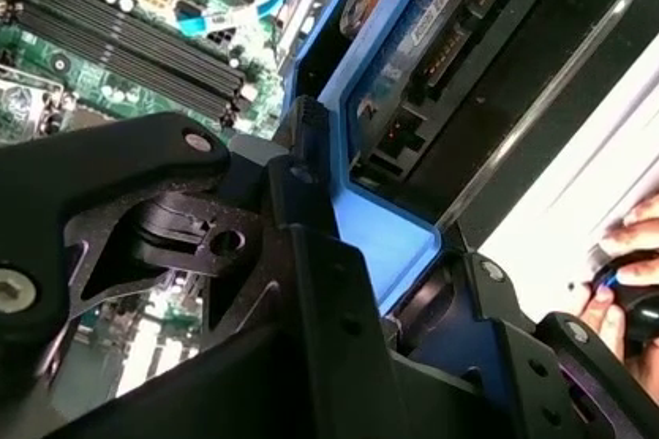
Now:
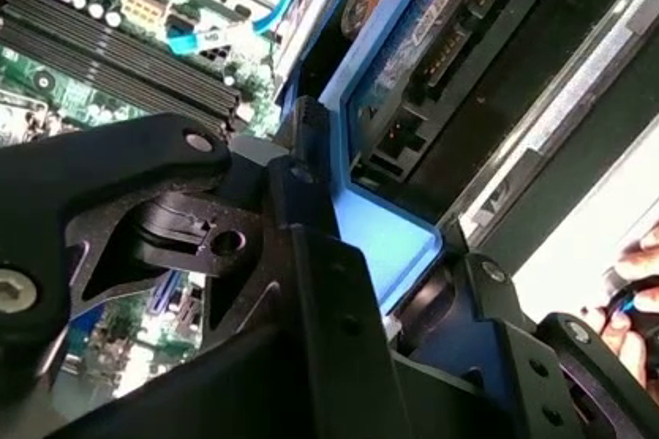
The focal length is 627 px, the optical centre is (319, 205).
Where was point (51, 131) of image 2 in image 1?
[66, 112]
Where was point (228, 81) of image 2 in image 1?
[233, 63]
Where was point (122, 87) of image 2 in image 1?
[134, 69]
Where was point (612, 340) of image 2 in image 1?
[595, 313]
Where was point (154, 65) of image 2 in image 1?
[163, 48]
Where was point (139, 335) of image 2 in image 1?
[147, 309]
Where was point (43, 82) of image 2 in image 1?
[59, 65]
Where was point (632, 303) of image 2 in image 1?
[615, 278]
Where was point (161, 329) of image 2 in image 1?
[168, 303]
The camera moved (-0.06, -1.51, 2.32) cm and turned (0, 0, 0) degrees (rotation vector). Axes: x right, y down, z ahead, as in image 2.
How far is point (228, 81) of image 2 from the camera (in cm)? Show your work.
Same point in image 1: (233, 63)
Lens distortion: small
Without the rotation = (233, 63) rotated by (0, 0, 0) degrees = (233, 63)
Shift in y = 63 - 81 = -18 px
Pixels from centre = 63 - 205 = -142 px
Depth = (focal length * move down - pixels from centre * move ahead) / shift = (627 * (-1.51) - (-142) * 2.32) / (-18) = (-946.77 - (-329.44)) / (-18) = -617.33 / (-18) = 34.3 cm
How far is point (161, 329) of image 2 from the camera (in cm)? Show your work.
Same point in image 1: (168, 303)
Lens distortion: small
Without the rotation = (168, 303) rotated by (0, 0, 0) degrees = (168, 303)
Shift in y = 303 - 329 = -26 px
Pixels from centre = 303 - 205 = 98 px
Depth = (focal length * move down - pixels from centre * move ahead) / shift = (627 * (-1.51) - 98 * 2.32) / (-26) = (-946.77 - 227.36) / (-26) = -1174.13 / (-26) = 45.2 cm
